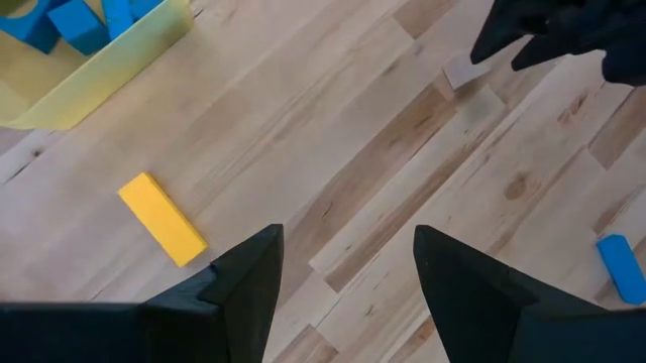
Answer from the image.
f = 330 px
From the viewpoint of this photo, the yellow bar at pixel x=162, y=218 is 29.5 centimetres away.
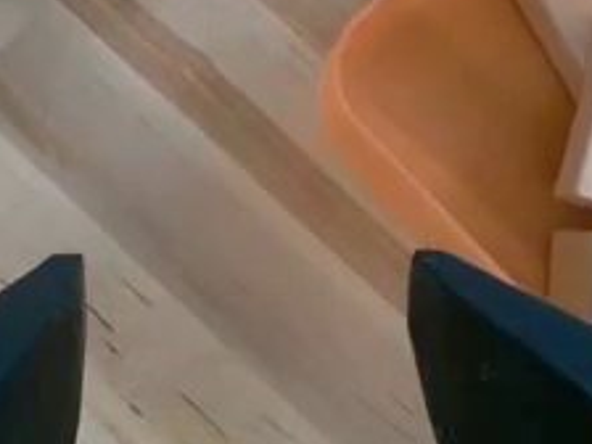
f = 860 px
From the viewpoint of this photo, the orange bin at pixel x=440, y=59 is 28.5 centimetres away.
